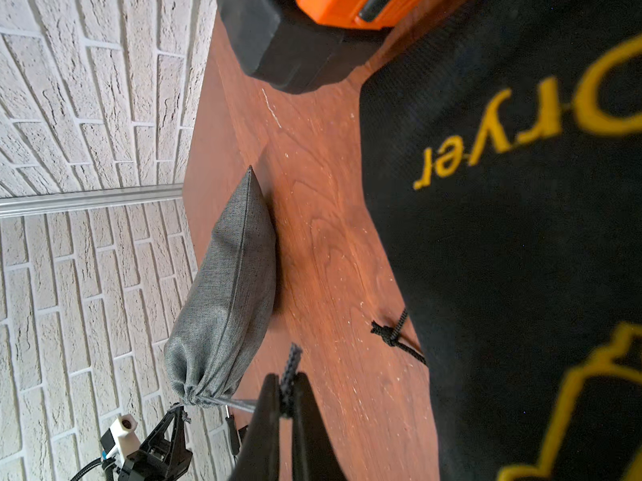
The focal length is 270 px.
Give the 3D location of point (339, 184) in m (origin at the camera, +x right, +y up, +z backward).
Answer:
(0.012, 0.037, -0.193)

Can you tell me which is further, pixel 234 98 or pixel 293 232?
pixel 234 98

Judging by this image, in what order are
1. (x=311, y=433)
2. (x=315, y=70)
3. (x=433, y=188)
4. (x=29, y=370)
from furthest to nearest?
1. (x=29, y=370)
2. (x=315, y=70)
3. (x=433, y=188)
4. (x=311, y=433)

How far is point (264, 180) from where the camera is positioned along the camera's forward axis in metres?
0.283

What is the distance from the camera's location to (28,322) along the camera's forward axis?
0.559m

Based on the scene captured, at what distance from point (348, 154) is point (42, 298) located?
827 millimetres

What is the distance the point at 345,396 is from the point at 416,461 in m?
0.066

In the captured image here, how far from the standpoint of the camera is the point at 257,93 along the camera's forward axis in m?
0.261

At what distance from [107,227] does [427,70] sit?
873mm

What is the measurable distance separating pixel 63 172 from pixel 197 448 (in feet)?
2.409

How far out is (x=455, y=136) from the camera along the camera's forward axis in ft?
0.263

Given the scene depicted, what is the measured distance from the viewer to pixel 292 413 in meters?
0.077

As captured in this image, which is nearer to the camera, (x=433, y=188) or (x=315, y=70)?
(x=433, y=188)

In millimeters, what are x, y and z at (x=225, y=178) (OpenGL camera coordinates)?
(-145, 87, -392)

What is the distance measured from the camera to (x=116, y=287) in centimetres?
67.1

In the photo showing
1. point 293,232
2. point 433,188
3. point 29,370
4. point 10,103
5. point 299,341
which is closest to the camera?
point 433,188

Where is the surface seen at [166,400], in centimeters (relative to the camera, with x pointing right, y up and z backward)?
(-41.2, -39.6, -67.7)

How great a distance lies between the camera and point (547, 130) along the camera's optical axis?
0.063m

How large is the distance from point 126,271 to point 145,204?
196 mm

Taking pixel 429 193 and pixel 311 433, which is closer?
pixel 311 433

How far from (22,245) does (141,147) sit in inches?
15.23

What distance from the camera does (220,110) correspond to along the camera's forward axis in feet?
1.172

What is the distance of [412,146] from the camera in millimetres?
94
